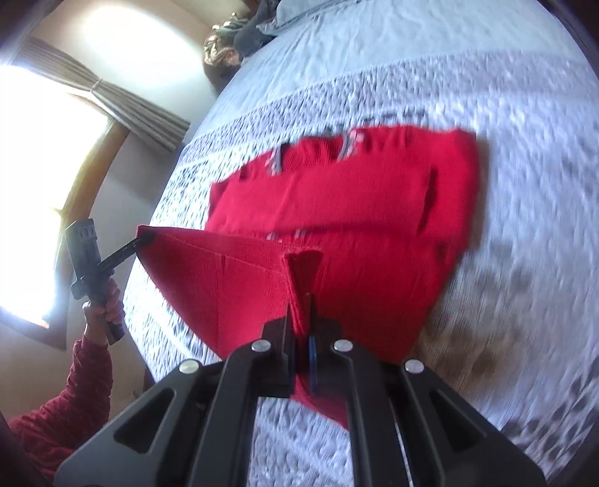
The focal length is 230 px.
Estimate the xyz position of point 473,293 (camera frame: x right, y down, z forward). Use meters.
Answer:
(0.157, 0.042, 0.163)

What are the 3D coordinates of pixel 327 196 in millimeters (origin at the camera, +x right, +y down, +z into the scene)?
(36, -69, 306)

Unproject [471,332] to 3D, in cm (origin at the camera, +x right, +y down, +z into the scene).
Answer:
(15.0, 7.4, 15.0)

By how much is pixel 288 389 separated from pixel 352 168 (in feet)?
0.95

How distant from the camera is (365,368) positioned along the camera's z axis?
69mm

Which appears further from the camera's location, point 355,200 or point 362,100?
point 362,100

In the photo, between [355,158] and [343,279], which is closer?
[343,279]

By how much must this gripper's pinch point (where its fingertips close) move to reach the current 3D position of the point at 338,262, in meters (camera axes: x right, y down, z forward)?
(0.044, -0.020, 0.137)

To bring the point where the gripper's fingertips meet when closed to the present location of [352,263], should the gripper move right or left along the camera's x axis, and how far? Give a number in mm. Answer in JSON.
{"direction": "right", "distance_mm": 57}

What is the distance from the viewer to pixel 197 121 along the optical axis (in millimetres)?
1424

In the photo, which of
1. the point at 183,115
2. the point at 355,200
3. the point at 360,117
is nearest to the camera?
the point at 355,200

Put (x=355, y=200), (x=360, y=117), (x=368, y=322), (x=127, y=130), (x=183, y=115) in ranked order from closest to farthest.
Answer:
1. (x=368, y=322)
2. (x=355, y=200)
3. (x=360, y=117)
4. (x=127, y=130)
5. (x=183, y=115)

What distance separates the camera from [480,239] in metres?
0.17

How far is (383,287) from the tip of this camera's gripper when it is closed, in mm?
122

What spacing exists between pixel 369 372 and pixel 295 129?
1.593 ft

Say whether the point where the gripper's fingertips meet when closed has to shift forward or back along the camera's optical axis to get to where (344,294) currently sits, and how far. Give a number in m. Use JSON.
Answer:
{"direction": "forward", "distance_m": 0.115}

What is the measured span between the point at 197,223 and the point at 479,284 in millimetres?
583

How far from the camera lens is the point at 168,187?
83.0cm

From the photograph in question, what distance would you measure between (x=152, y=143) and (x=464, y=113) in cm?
146.9

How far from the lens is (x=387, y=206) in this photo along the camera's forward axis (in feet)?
0.80

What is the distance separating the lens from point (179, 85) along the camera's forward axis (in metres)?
1.22

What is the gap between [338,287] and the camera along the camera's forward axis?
0.25 m

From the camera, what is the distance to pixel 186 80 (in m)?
1.25

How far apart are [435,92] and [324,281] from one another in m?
0.34

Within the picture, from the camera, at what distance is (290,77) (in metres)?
0.58

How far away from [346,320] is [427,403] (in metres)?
0.18
